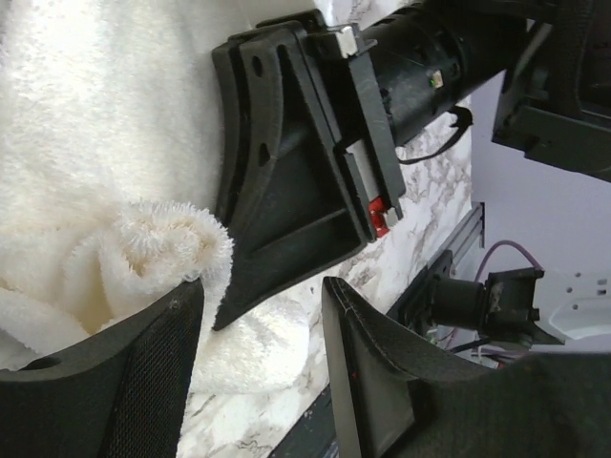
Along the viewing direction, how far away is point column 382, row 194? 0.186 m
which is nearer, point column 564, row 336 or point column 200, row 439 point column 200, row 439
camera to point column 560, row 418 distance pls 0.032 m
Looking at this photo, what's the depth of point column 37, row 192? 0.131 m
